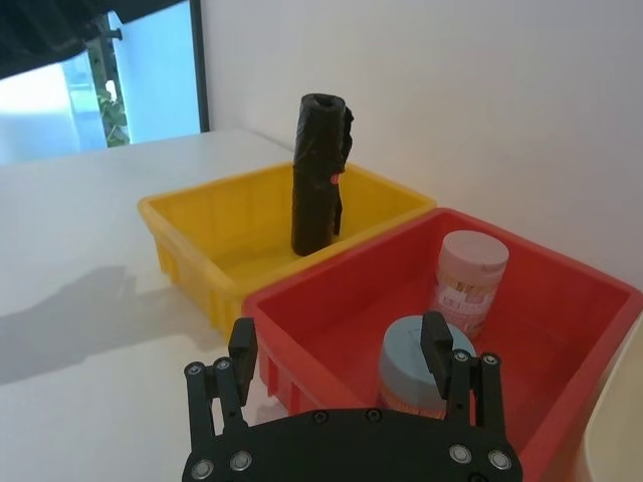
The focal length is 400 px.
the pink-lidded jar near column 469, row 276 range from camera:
11in
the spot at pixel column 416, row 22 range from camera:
17in
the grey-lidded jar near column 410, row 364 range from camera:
8in
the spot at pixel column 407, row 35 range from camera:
18in
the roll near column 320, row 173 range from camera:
14in
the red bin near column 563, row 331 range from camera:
13in
